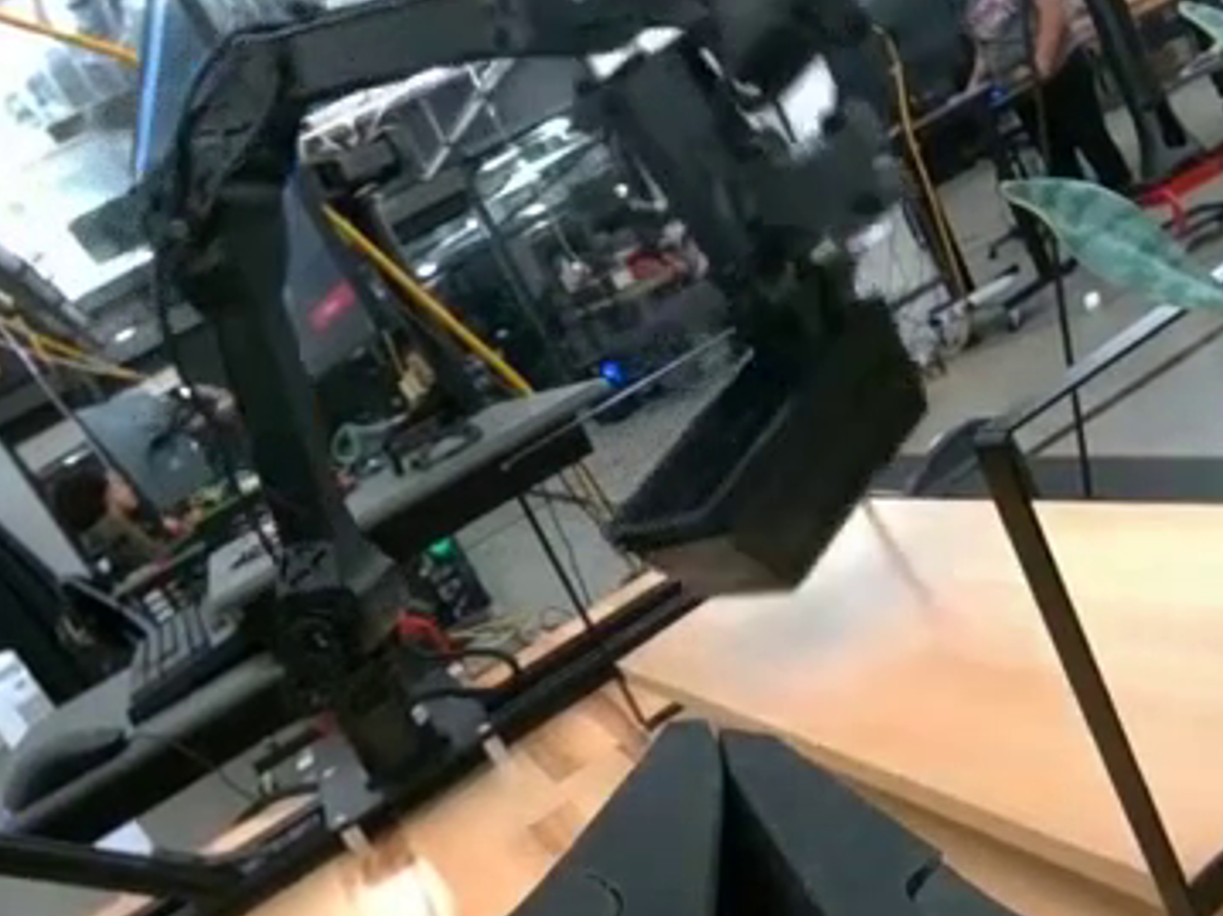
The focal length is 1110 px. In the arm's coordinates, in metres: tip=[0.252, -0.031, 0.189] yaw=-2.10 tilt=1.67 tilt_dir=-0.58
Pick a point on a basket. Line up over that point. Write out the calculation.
Basket: pixel (771, 458)
Spot straight below the gripper: below the picture
Error right in the picture ≈ 0.043 m
Error up in the picture ≈ 0.443 m
Picture right, in the arm's axes = (cos(yaw), sin(yaw)) = (cos(-2.10), sin(-2.10)) = (-0.505, -0.863)
Picture up, in the arm's axes = (-sin(yaw), cos(yaw)) = (0.863, -0.505)
Move = error right * picture right + error up * picture up = 0.043 * (-0.505, -0.863) + 0.443 * (0.863, -0.505) = (0.361, -0.261) m
Goal = tip + move = (0.252, -0.031) + (0.361, -0.261) = (0.613, -0.292) m
Length of the move = sqrt(0.361^2 + (-0.261)^2) = 0.445 m
Lined up to begin with (within 0.02 m)? 0.445 >= 0.02, so no
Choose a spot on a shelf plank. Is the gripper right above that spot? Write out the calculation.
Shelf plank: pixel (1173, 665)
Spot straight below the gripper: below the picture
Error right in the picture ≈ 0.128 m
Error up in the picture ≈ 0.272 m
Picture right, in the arm's axes = (cos(yaw), sin(yaw)) = (cos(-2.10), sin(-2.10)) = (-0.505, -0.863)
Picture up, in the arm's axes = (-sin(yaw), cos(yaw)) = (0.863, -0.505)
Move = error right * picture right + error up * picture up = 0.128 * (-0.505, -0.863) + 0.272 * (0.863, -0.505) = (0.170, -0.248) m
Goal = tip + move = (0.252, -0.031) + (0.170, -0.248) = (0.422, -0.279) m
Length of the move = sqrt(0.170^2 + (-0.248)^2) = 0.301 m
Lined up (within 0.02 m)? 0.301 >= 0.02, so no
